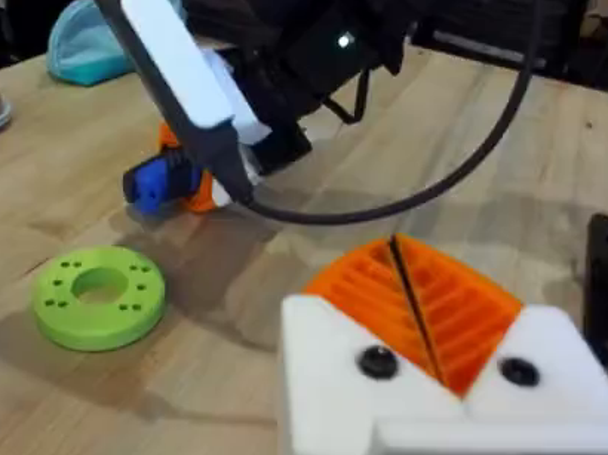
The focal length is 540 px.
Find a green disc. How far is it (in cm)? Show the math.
Position in the image: (100, 285)
Opposite edges: (33, 298), (163, 298)
Span in pixels = 163 - 33 = 130 px
Physical span: about 8.6 cm
Depth = focal length * physical span / span in pixels = 540 * 8.6 / 130 = 35.7 cm
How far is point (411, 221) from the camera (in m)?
0.498
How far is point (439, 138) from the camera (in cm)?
63.6
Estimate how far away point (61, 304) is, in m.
0.359
